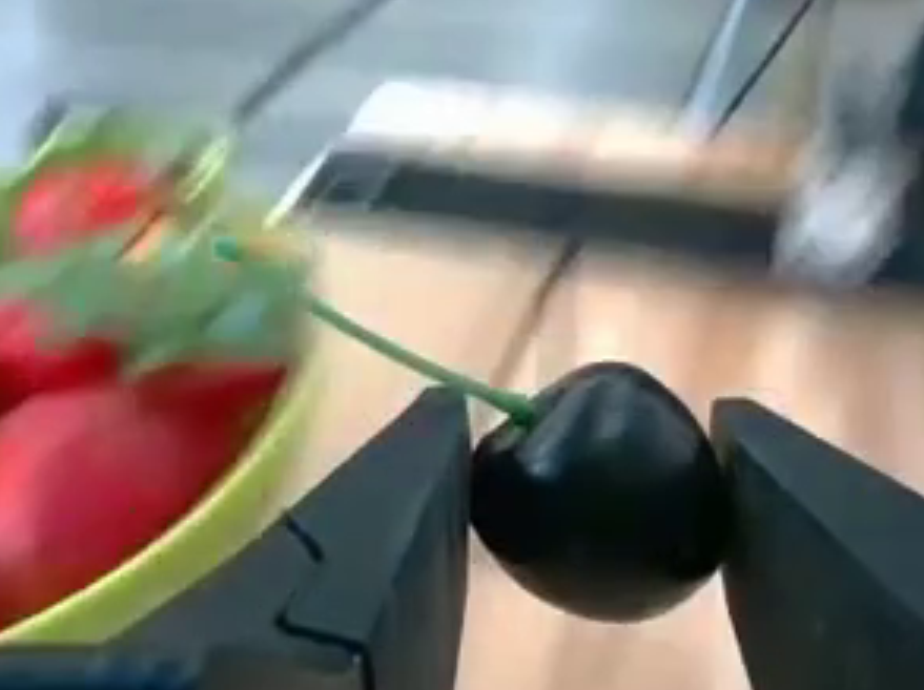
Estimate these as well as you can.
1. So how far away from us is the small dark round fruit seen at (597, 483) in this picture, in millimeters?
96 millimeters
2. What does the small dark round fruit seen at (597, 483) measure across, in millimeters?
23 millimeters
